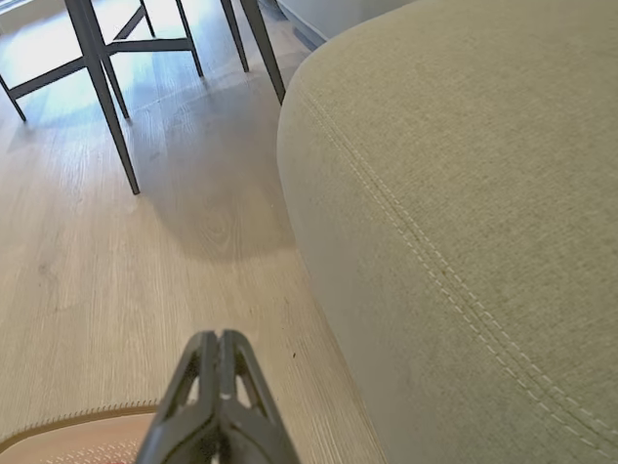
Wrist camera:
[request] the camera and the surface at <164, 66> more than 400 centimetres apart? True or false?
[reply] False
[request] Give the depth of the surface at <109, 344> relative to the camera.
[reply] ~70.9 centimetres
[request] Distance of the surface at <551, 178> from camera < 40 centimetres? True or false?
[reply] True
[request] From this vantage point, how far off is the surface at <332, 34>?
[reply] ~114.9 centimetres
